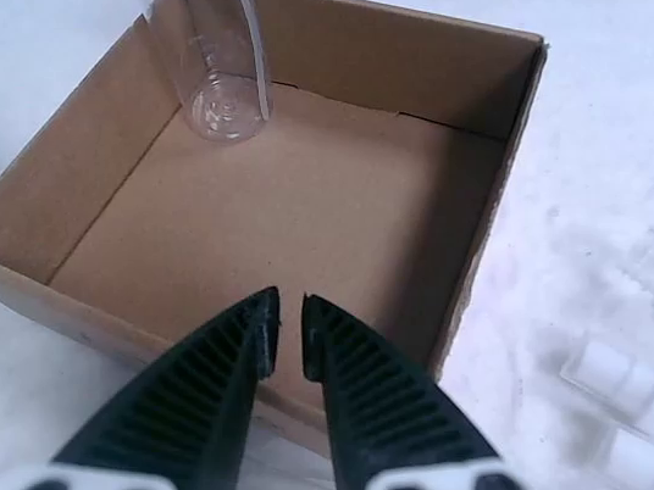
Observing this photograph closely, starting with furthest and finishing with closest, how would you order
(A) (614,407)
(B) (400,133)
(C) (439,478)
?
(B) (400,133) > (A) (614,407) > (C) (439,478)

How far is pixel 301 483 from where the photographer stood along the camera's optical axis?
0.18 m

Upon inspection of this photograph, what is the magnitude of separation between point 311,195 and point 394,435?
16.6 centimetres

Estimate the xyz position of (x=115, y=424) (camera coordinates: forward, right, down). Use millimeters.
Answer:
(92, -35, 30)

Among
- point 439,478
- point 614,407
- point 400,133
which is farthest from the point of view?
point 400,133

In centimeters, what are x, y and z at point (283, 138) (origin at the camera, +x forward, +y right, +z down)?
(26.8, -2.1, -5.2)

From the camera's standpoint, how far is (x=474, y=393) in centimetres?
19.5

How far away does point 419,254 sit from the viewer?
22.7 cm

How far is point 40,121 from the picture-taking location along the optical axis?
29.9 centimetres

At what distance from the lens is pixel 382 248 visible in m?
0.23

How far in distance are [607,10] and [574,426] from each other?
0.23 m

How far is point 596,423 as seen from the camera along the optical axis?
0.18 m

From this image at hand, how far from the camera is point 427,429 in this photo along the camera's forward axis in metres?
0.09

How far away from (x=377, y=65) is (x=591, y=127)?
104mm

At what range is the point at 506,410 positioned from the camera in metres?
0.19

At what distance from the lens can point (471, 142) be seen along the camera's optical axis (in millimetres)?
255

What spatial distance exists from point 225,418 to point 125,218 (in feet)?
0.57

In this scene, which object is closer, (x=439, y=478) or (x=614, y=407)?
(x=439, y=478)

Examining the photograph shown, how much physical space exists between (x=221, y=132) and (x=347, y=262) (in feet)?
0.32

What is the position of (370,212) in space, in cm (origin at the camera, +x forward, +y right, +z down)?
(24.0, 1.9, -1.4)

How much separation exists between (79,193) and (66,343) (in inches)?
2.48

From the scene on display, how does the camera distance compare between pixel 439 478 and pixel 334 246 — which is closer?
pixel 439 478

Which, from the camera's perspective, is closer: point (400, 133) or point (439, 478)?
point (439, 478)
